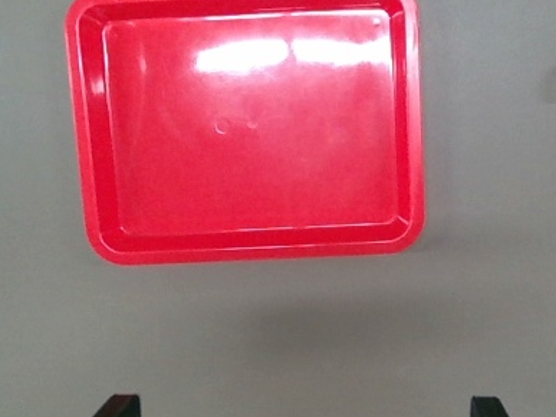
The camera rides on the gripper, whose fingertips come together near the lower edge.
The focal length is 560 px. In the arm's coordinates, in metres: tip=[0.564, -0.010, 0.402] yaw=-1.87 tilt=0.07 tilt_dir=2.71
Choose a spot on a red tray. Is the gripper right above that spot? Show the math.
Red tray: at (246, 112)
Where the gripper would land: (335, 197)
Offset right in the picture ≈ -0.088 m
Offset up in the picture ≈ 0.086 m
Picture right, in the arm's axes = (cos(yaw), sin(yaw)) = (cos(-1.87), sin(-1.87)) = (-0.295, -0.956)
Picture up, in the arm's axes = (-sin(yaw), cos(yaw)) = (0.956, -0.295)
Move = offset right × picture right + offset up × picture up = -0.088 × (-0.295, -0.956) + 0.086 × (0.956, -0.295) = (0.108, 0.059) m
Goal = tip + move = (0.564, -0.010) + (0.108, 0.059) = (0.672, 0.049) m
Distance to move = √(0.108² + 0.059²) = 0.123 m
Lined up (within 0.02 m)? 0.123 ≥ 0.02, so no
